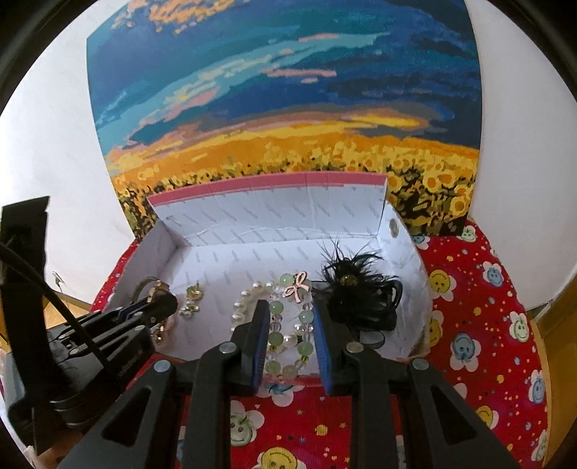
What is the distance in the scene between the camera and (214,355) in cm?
7.3

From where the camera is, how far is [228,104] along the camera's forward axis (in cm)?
17.9

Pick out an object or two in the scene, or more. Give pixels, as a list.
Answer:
- pink bow (294, 288)
- red smiley-flower cloth (480, 325)

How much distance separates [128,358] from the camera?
0.265ft

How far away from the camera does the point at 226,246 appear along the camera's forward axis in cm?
27.3

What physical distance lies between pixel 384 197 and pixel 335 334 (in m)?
0.159

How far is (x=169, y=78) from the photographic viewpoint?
15.9cm

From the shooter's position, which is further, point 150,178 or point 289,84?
point 150,178

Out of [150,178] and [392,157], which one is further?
[150,178]

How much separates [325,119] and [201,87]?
131 mm

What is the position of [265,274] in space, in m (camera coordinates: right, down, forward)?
(-0.025, 0.025, 0.230)

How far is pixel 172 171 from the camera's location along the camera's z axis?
229 mm

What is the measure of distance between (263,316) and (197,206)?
0.186 m

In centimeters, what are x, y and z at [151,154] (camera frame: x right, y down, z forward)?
(-17.1, -11.9, 21.7)

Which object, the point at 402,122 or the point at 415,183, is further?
the point at 415,183

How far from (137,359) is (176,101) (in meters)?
0.240

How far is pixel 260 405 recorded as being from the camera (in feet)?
0.448

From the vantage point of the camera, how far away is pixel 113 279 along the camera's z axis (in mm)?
263
